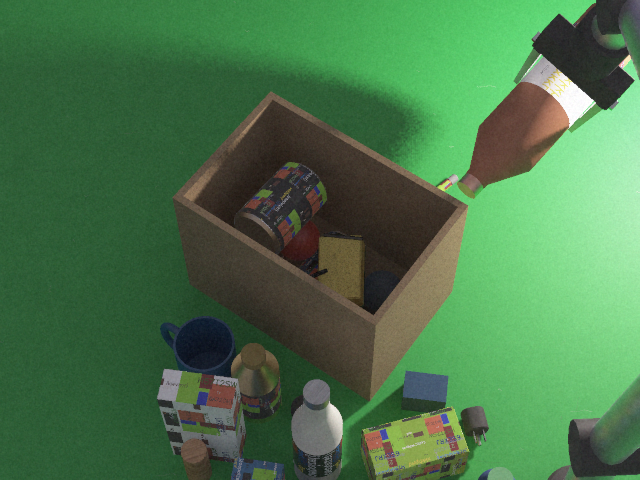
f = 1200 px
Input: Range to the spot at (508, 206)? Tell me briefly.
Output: Looks like 1.71 metres.
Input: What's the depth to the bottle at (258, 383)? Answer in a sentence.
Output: The depth is 1.45 metres.
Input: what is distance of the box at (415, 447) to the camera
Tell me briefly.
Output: Looks like 1.45 metres.
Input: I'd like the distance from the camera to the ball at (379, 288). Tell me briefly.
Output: Around 1.58 metres.
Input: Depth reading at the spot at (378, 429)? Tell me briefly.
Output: 1.46 metres from the camera.
